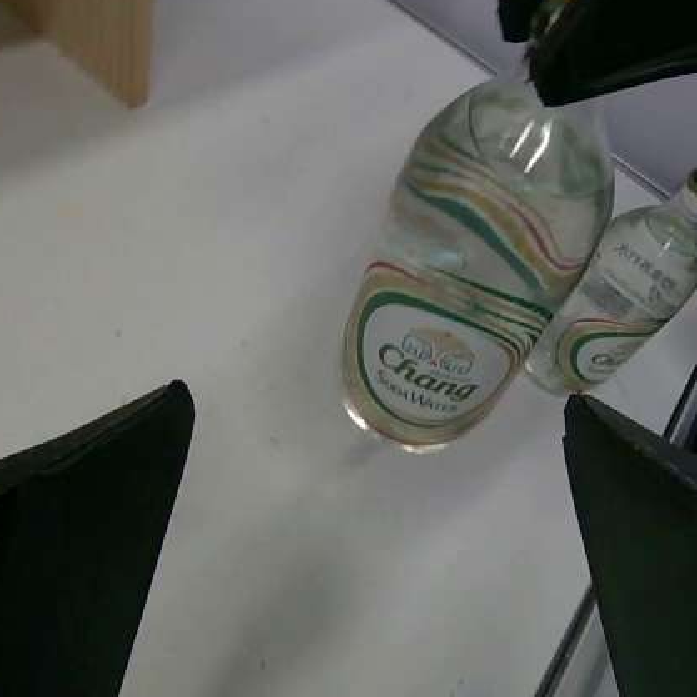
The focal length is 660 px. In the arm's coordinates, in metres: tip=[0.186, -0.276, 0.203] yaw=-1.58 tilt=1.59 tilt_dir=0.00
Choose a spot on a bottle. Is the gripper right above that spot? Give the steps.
Bottle: pixel (462, 290)
Where the gripper would land: (241, 633)
Offset right in the image ≈ 0.026 m
Offset up in the image ≈ 0.046 m
Image right, in the arm's axes = (cos(yaw), sin(yaw)) = (cos(-1.58), sin(-1.58)) = (-0.009, -1.000)
Image up, in the arm's axes = (-sin(yaw), cos(yaw)) = (1.000, -0.009)
Move = offset right × image right + offset up × image up = 0.026 × (-0.009, -1.000) + 0.046 × (1.000, -0.009) = (0.046, -0.026) m
New position = tip + move = (0.186, -0.276) + (0.046, -0.026) = (0.232, -0.302) m
Distance to move = √(0.046² + (-0.026)²) = 0.053 m
Lined up (within 0.02 m)? 0.053 ≥ 0.02, so no
